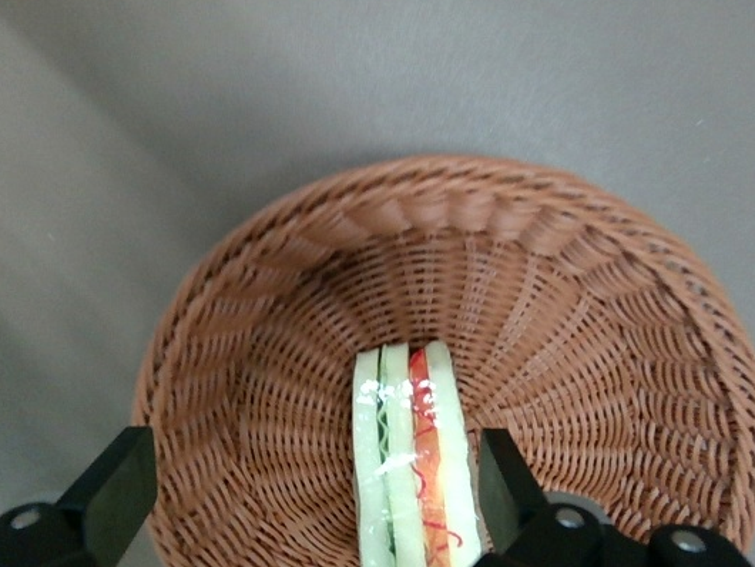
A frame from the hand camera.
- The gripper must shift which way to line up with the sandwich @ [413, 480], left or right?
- Right
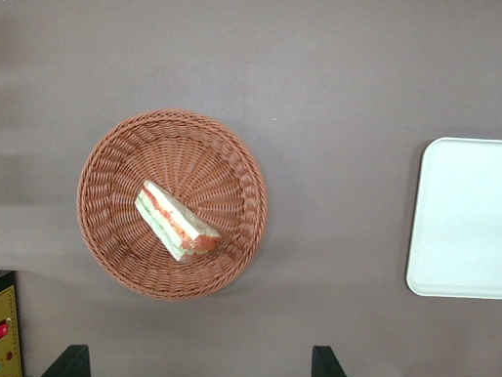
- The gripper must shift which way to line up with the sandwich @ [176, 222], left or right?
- Left
